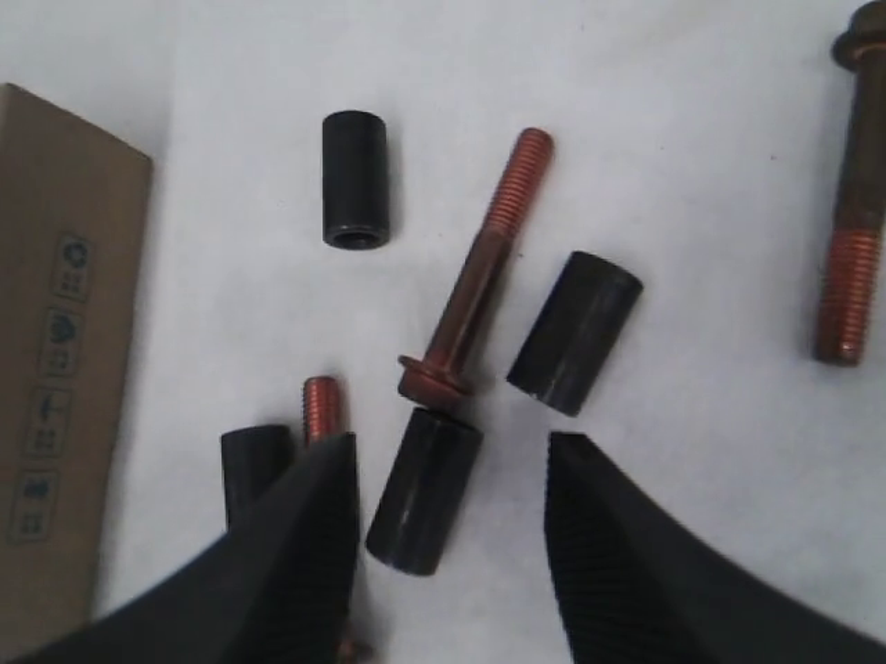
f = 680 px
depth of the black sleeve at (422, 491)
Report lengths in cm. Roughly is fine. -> Approx. 15 cm
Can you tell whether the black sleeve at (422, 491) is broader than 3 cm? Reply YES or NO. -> NO
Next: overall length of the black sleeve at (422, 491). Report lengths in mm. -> Approx. 35 mm
